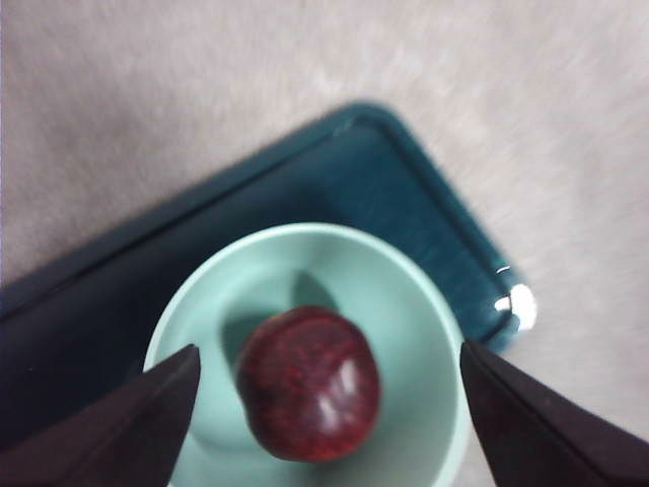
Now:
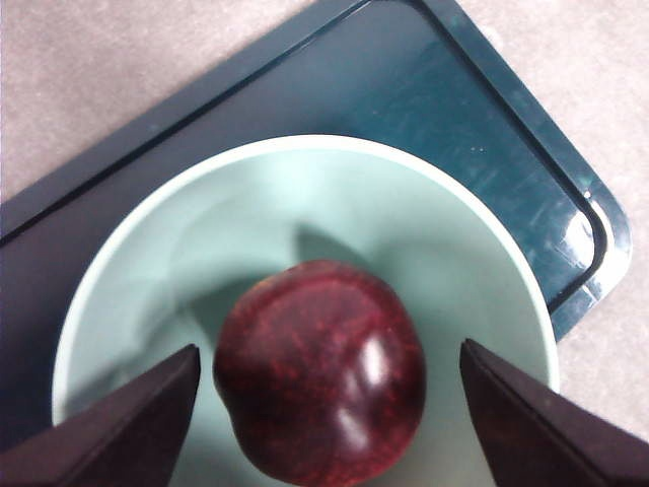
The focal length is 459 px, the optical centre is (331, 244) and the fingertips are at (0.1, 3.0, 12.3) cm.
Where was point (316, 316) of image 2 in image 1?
[314, 340]
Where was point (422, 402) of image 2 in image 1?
[379, 403]
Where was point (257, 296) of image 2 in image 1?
[274, 325]
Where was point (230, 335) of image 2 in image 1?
[254, 351]
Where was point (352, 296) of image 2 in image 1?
[338, 330]
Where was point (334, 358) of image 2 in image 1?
[324, 369]
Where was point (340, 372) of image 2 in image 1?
[328, 378]
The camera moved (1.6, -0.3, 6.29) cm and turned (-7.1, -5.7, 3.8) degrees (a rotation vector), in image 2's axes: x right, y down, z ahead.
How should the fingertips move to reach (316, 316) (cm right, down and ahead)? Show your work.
In image 1: (314, 340)
Lens distortion: small
With the camera's turn undone = (314, 340) rotated by (7.1, 5.7, -3.8) degrees = (364, 281)
Parallax in x = 364 - 316 = 48 px
Pixels from centre = 364 - 331 = 33 px
Depth = (focal length × move right - pixels from centre × move ahead) / parallax = (459 × 1.6 - 33 × 6.29) / 48 = (734.4 - 207.57) / 48 = 526.83 / 48 = 11.0 cm
Right of the camera = (x - centre x) × depth / focal length = (316 - 331) × 11.0 / 459 = -0.4 cm
Down from the camera = (y - centre y) × depth / focal length = (316 - 244) × 11.0 / 459 = 1.7 cm
Offset = (right, down, depth) - fingertips = (-0.4, 1.7, 11.0) - (0.1, 3.0, 12.3) = (-0.5, -1.3, -1.3) cm
If I closed now, would that point be between the fingertips? maybe
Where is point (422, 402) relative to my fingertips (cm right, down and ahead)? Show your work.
In image 1: (379, 403)
Lens distortion: small
With the camera's turn undone = (379, 403) rotated by (7.1, 5.7, -3.8) degrees = (432, 339)
Parallax in y = 339 - 402 = -63 px
Pixels from centre = 339 - 244 = 95 px
Depth = (focal length × move down - pixels from centre × move ahead) / parallax = (459 × (-0.3) - 95 × 6.29) / (-63) = (-137.7 - 597.55) / (-63) = -735.25 / (-63) = 11.7 cm
Right of the camera = (x - centre x) × depth / focal length = (422 - 331) × 11.7 / 459 = 2.3 cm
Down from the camera = (y - centre y) × depth / focal length = (402 - 244) × 11.7 / 459 = 4.0 cm
Offset = (right, down, depth) - fingertips = (2.3, 4.0, 11.7) - (0.1, 3.0, 12.3) = (2.2, 1.0, -0.6) cm
If I closed now, would that point be between the fingertips? maybe
